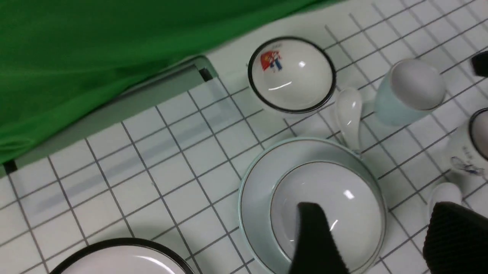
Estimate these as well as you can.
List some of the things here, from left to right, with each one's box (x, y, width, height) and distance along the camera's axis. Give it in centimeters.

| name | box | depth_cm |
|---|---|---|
| green cloth | [0, 0, 337, 163] | 36.5 |
| white plate with black rim | [50, 238, 144, 36] | 37.1 |
| white bowl | [238, 137, 149, 137] | 41.8 |
| white bowl | [248, 37, 88, 80] | 47.0 |
| white bowl | [270, 161, 113, 112] | 41.5 |
| white spoon | [335, 88, 28, 67] | 46.6 |
| light blue cup | [375, 59, 71, 67] | 45.7 |
| white spoon | [426, 182, 36, 42] | 45.3 |
| white mug with black rim | [445, 108, 43, 72] | 40.3 |

